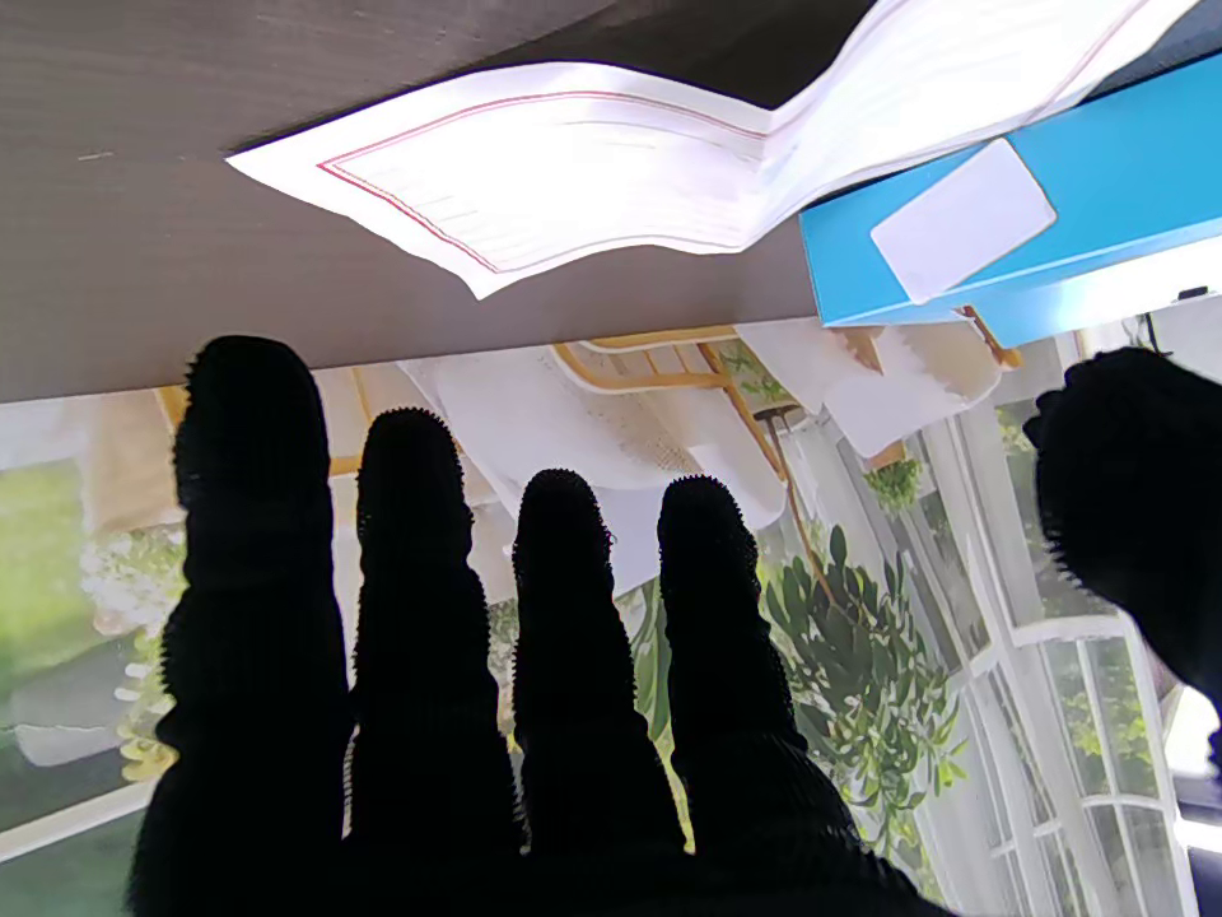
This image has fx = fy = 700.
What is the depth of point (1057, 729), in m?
0.912
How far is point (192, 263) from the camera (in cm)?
22.7
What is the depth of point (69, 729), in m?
0.345
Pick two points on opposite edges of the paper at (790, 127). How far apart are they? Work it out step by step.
Physical size ≈ 26.3 cm
Opposite edges: (335, 211), (1114, 69)
Size in pixels = √((1114 − 335)² + (211 − 69)²) = 792 px
